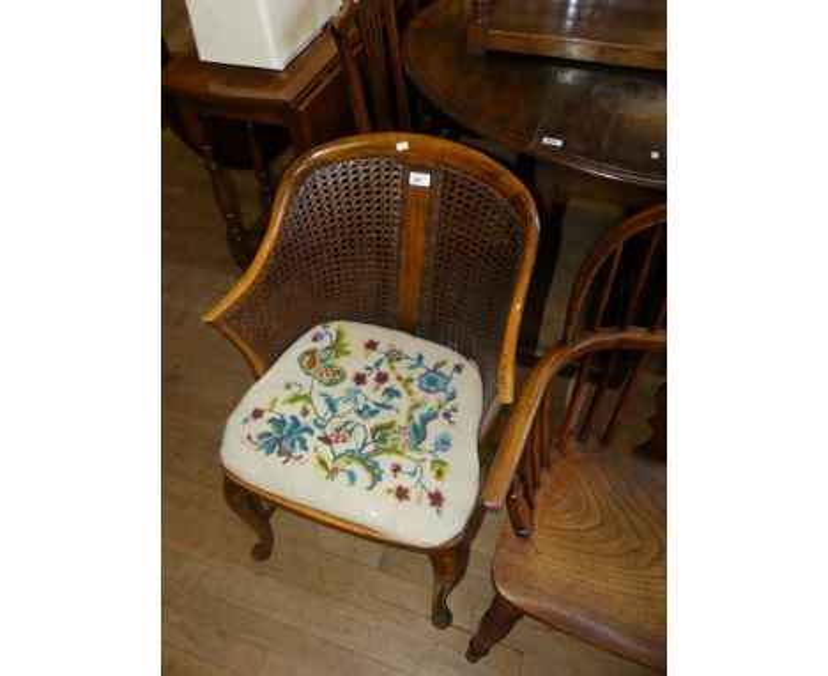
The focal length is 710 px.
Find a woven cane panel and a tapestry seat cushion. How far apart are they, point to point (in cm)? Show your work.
Woven cane panel: pixel (469, 271), depth ≈ 124.9 cm
Tapestry seat cushion: pixel (365, 430), depth ≈ 122.0 cm
Offset in the image plane ≈ 33.0 cm
Depth offset = 124.9 − 122.0 = 2.9 cm
Straight-line distance = √(offset in the image plane² + depth offset²) = √(33.0² + 2.9²) = 33.1 cm
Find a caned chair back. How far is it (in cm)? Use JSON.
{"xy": [393, 253], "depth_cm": 131.6}
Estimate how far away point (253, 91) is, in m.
1.588
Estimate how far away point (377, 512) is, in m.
1.131
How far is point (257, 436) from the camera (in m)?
1.216
